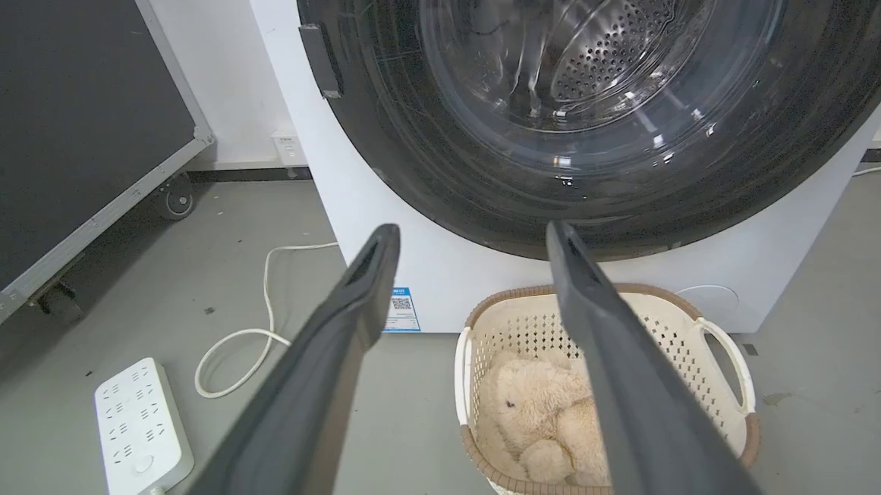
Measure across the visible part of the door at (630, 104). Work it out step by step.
Real span ~ 47.7 cm
Opposite edges: (329, 104), (879, 104)
Span in pixels = 879 - 329 = 550 px
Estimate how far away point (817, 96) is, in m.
0.30
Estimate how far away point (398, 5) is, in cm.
31.9
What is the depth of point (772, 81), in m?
0.31
